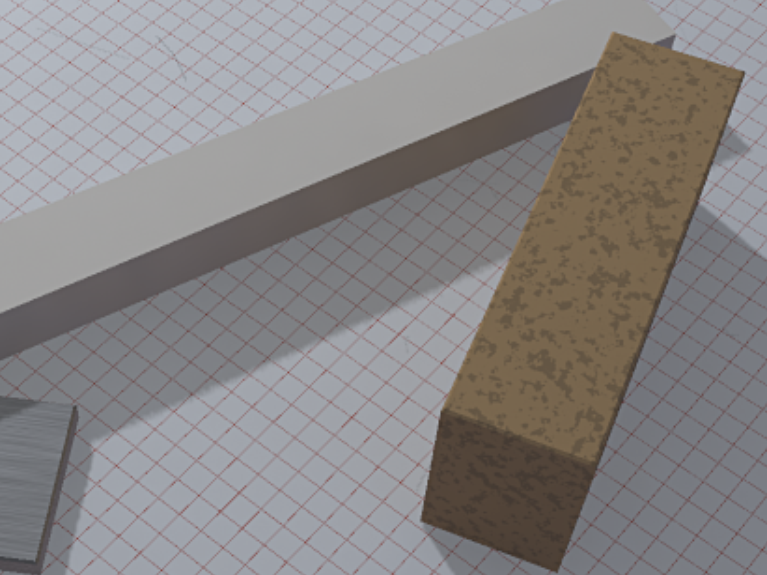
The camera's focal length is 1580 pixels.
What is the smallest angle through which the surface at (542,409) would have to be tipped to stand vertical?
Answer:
about 90°
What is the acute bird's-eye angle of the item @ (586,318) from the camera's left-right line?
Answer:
about 69°
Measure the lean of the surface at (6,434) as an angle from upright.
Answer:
about 90°
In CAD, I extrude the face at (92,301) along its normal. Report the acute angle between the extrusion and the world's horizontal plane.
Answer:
about 0°
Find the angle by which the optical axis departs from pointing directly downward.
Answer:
about 38°
